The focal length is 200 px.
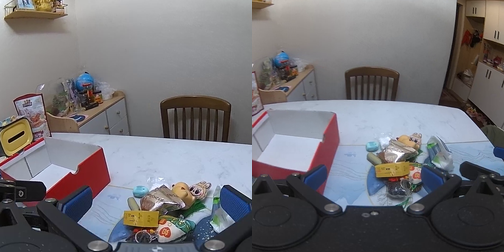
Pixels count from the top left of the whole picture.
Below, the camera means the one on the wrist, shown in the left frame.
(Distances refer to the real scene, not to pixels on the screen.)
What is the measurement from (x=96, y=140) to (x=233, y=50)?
3.187 feet

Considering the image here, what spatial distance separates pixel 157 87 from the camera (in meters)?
1.34

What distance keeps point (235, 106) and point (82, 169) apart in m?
1.12

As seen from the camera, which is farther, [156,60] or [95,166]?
[156,60]

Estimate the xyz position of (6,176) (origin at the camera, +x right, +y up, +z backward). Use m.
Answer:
(-0.329, -0.126, -0.457)

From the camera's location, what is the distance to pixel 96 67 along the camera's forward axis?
146.4cm

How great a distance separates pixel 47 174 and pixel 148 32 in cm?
106.7

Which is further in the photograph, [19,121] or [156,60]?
[156,60]

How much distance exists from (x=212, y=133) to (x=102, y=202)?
0.98 m

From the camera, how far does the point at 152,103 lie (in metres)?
1.40

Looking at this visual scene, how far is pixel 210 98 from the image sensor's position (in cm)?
111.2

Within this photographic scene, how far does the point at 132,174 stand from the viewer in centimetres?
56.4

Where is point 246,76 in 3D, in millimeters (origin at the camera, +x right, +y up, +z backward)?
(750, 332, -1068)

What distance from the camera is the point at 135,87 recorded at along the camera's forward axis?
4.617 ft

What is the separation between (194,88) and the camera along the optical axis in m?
1.24

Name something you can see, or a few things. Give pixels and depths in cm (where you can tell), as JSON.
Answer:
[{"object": "silver foil snack packet", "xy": [161, 198], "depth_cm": 37.9}, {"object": "teal oval case", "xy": [140, 191]}, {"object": "yellow card", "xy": [140, 218], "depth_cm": 33.2}, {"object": "green-and-white pouch", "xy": [219, 217], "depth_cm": 32.2}, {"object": "open red cardboard box", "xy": [94, 172], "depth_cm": 49.0}]

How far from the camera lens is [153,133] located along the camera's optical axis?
4.884 ft

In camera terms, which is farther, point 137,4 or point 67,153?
point 137,4
